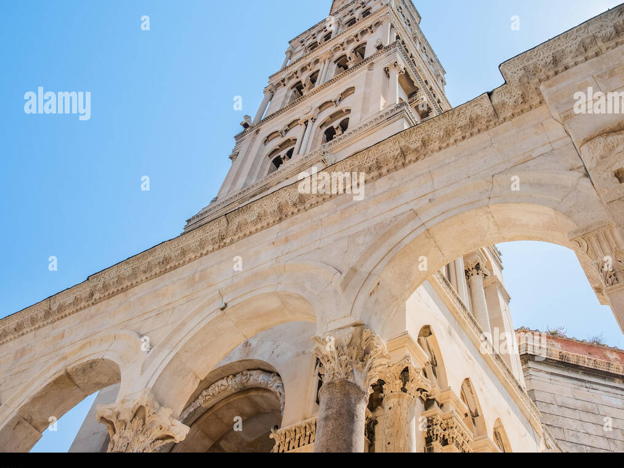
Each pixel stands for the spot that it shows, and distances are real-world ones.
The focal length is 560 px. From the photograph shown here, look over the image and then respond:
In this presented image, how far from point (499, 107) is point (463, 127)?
49 cm

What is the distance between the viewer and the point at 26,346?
9.34 meters

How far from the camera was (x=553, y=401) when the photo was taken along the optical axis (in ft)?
56.0

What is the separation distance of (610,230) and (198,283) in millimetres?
5493

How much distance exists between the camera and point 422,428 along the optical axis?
294 inches

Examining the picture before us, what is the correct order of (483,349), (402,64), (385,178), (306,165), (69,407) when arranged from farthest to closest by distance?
(402,64) > (306,165) > (483,349) > (69,407) > (385,178)

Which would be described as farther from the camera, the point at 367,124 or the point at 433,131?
the point at 367,124

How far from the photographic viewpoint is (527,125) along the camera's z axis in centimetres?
640

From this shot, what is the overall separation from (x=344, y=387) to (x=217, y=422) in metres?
5.12

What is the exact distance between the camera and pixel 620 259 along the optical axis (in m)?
4.52

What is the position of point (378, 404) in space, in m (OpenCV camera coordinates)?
(0.86, 2.19, 7.27)

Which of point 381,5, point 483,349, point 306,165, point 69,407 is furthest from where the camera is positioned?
point 381,5

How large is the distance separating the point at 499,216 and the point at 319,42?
18.4 meters

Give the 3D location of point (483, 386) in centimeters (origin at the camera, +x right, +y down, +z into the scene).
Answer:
(311, 277, 1018)

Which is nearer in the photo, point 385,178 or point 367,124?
point 385,178

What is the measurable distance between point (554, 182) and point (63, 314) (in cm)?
780

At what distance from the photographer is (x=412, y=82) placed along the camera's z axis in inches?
641

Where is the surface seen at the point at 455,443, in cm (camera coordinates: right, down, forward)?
(195, 284, 767)

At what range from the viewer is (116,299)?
9.07 metres

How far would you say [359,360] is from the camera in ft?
18.4

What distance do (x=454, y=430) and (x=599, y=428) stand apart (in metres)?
11.3

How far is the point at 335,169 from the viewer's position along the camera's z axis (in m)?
7.92

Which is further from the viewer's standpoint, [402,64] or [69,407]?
[402,64]
